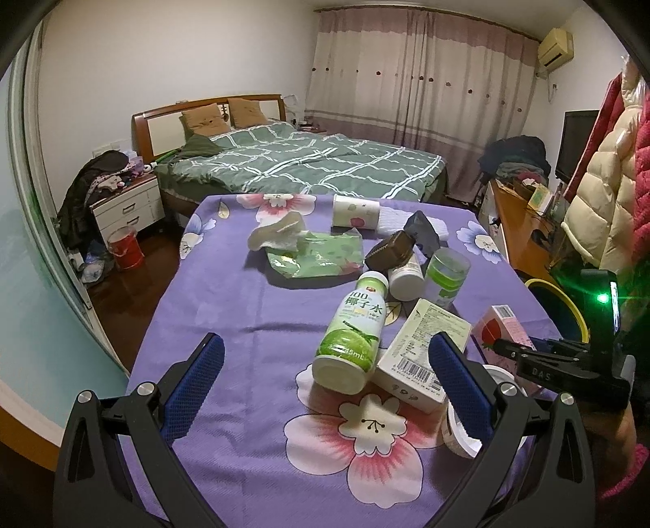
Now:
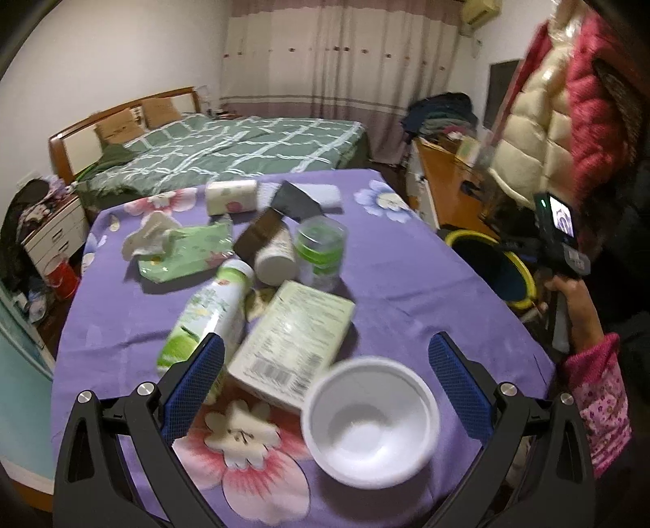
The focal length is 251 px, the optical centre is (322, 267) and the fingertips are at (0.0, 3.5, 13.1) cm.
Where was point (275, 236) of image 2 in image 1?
[409, 258]
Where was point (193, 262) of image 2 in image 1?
[327, 265]
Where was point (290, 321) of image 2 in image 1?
[426, 331]
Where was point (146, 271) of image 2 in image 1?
[278, 264]
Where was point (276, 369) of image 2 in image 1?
[418, 368]
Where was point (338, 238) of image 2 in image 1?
[464, 269]
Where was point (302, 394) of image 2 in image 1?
[438, 390]
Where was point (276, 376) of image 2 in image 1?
[418, 374]
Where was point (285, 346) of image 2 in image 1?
[424, 350]
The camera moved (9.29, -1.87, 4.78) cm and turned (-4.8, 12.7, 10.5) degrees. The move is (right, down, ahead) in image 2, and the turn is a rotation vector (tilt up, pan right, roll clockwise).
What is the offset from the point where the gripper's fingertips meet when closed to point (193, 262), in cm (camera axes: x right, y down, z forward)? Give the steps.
Same point in image 1: (327, 265)
Lens distortion: too large to triangulate
Depth by eye ≈ 28.7 cm
Right of the camera ≈ -16.4 cm
Down from the camera ≈ -0.7 cm
Offset = (right, down, depth) - fingertips = (-16.4, -0.7, 28.7) - (0.0, 3.5, 13.1) = (-16.4, -4.2, 15.6) cm
Between the fingers? no
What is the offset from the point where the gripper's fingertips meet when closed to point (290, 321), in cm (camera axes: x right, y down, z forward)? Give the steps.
Same point in image 1: (426, 331)
Lens distortion: too large to triangulate
Depth by eye ≈ 22.1 cm
Right of the camera ≈ -2.9 cm
Down from the camera ≈ 4.9 cm
Offset = (right, down, depth) - fingertips = (-2.9, 4.9, 22.1) - (0.0, 3.5, 13.1) = (-2.9, 1.4, 9.0) cm
Between the fingers? no
